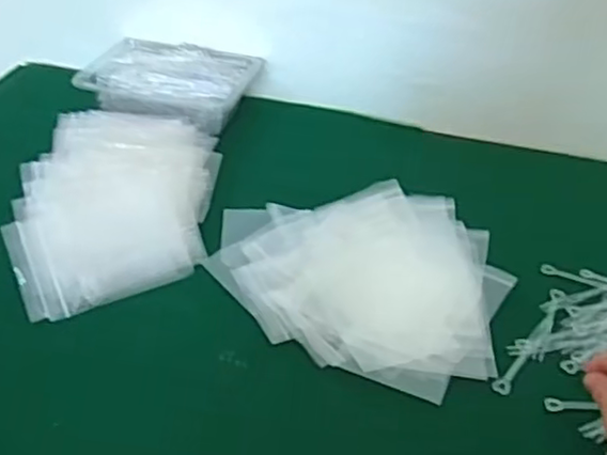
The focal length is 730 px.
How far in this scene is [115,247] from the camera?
23.06 inches

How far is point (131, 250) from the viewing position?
1.937 feet

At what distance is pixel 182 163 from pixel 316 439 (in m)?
0.28

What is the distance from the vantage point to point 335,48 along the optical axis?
100.3 cm

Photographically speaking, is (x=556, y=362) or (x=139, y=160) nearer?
(x=556, y=362)

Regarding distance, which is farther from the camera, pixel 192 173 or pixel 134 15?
pixel 134 15

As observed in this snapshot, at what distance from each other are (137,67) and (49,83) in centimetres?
12.2

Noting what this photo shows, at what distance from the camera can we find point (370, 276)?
0.60m

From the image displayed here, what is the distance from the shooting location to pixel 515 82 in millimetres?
955

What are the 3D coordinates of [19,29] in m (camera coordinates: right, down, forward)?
(-0.372, -0.260, 0.949)

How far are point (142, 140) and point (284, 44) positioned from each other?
0.39 meters

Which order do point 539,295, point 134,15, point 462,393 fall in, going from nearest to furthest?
point 462,393 → point 539,295 → point 134,15

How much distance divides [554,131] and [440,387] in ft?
1.75

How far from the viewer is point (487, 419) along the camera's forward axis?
1.651ft

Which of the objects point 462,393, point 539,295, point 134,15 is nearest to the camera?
point 462,393

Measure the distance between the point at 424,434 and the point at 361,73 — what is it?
0.62 meters

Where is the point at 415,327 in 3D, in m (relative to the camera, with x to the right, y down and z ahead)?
(0.086, 0.077, 0.557)

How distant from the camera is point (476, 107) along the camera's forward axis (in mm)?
978

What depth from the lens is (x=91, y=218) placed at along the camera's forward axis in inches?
23.05

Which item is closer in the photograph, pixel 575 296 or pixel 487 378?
pixel 487 378

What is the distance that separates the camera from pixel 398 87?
1.00 metres

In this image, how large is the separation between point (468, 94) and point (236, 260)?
0.50 meters

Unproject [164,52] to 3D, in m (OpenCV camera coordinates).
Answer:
(-0.155, -0.195, 0.807)
